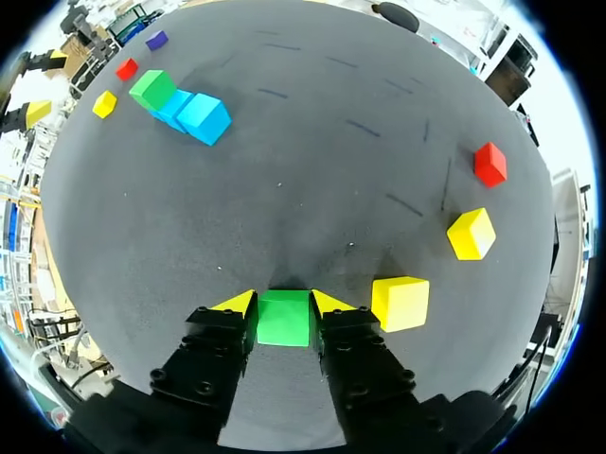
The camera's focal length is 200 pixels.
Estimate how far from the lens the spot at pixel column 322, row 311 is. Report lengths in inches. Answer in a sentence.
The spot at pixel column 322, row 311 sits about 3.1 inches away.
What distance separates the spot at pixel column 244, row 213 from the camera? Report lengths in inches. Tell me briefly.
5.6 inches, roughly.
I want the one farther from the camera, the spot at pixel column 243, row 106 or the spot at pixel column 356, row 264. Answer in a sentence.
The spot at pixel column 243, row 106, it's more distant.
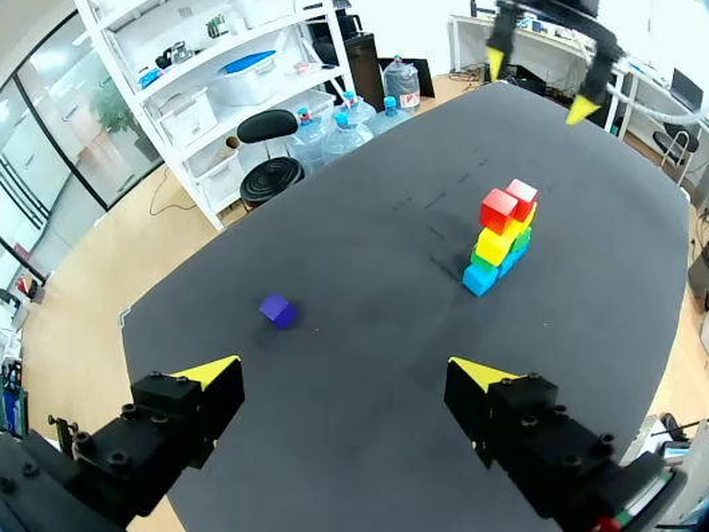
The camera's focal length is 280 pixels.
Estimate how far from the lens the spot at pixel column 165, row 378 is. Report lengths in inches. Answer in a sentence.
The spot at pixel column 165, row 378 sits about 2.7 inches away.
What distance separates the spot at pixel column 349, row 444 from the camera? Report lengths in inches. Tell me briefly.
10.1 inches, roughly.
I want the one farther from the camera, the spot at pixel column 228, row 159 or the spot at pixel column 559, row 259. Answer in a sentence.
The spot at pixel column 228, row 159, it's more distant.
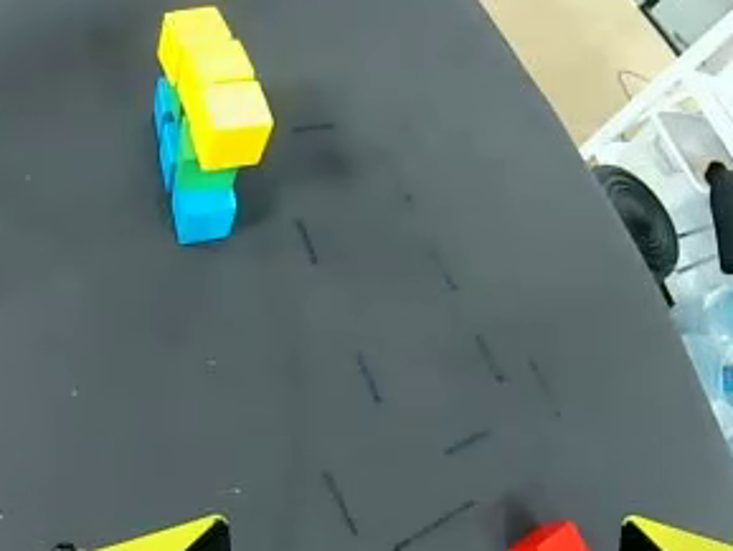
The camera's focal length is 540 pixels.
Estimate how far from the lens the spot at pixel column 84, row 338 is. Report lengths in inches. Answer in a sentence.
The spot at pixel column 84, row 338 sits about 9.9 inches away.
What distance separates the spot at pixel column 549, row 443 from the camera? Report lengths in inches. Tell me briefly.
12.5 inches, roughly.
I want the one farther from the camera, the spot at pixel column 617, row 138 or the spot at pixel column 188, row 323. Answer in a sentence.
The spot at pixel column 617, row 138, it's more distant.
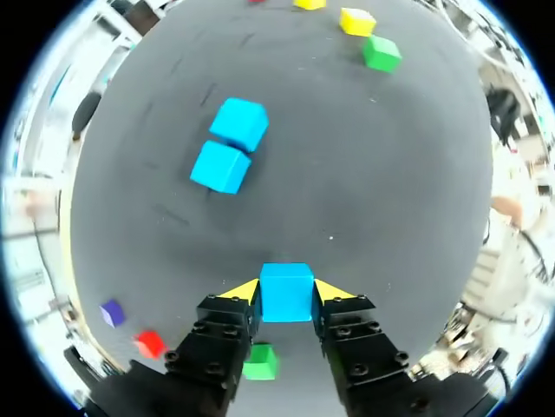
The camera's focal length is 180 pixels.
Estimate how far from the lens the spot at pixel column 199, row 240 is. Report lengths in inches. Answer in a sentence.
The spot at pixel column 199, row 240 sits about 5.9 inches away.
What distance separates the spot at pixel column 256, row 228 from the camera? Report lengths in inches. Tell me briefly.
5.7 inches, roughly.
